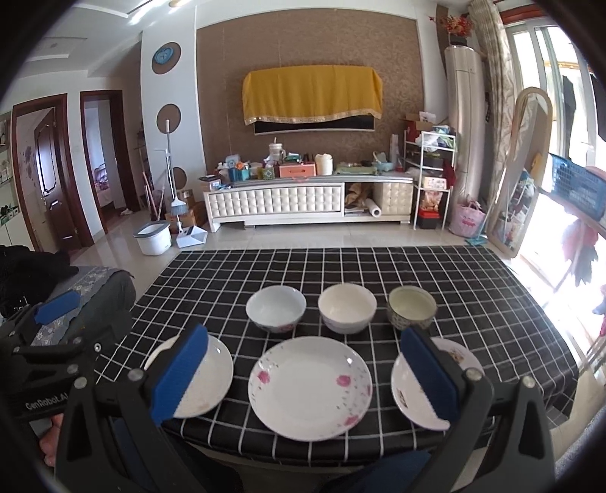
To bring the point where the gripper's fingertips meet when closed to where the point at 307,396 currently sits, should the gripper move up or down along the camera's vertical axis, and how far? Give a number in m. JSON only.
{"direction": "down", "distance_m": 0.181}

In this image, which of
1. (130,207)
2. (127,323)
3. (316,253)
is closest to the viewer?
(127,323)

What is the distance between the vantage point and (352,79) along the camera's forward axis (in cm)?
148.0

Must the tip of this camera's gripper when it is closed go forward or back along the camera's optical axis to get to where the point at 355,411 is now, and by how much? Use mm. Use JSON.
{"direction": "forward", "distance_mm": 146}

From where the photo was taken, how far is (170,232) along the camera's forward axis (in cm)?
186.9

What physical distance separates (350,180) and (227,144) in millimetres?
1178

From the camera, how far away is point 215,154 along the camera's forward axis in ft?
6.34

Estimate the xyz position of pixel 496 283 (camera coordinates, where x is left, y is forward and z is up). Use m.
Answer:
(-0.560, 0.498, -0.077)

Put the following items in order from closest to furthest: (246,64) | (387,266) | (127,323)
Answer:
1. (127,323)
2. (387,266)
3. (246,64)

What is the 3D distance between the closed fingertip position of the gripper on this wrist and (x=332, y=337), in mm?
324

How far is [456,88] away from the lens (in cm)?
122.7

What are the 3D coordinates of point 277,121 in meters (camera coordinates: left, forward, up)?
(0.225, 1.697, 1.135)

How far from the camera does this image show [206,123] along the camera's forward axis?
1.77m

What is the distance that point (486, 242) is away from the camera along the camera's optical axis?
1.57 m

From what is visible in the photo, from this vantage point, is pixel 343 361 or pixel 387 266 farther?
pixel 387 266

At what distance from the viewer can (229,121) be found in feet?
5.79

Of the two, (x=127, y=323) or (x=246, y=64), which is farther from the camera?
(x=246, y=64)

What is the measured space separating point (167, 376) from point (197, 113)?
233.9 centimetres

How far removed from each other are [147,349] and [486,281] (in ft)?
2.91

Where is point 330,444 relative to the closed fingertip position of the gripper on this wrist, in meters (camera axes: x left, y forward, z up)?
(-0.037, 0.116, -0.226)

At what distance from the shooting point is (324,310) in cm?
43.5

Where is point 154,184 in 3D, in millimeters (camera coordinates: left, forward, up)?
(1602, 2023, 786)

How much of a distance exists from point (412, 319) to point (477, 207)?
180.2 centimetres

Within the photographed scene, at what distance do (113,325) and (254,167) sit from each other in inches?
71.80

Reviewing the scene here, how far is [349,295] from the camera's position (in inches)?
18.43

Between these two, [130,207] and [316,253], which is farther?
[130,207]

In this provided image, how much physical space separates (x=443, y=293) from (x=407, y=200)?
1480 mm
